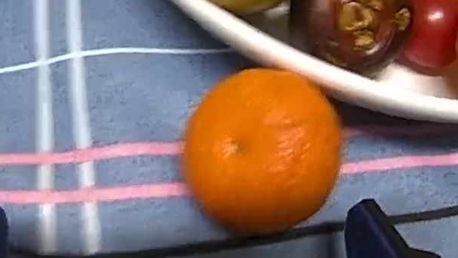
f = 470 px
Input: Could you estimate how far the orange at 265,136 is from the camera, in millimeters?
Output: Approx. 113 millimeters.
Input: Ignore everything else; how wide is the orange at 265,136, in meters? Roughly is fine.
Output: Approx. 0.04 meters.
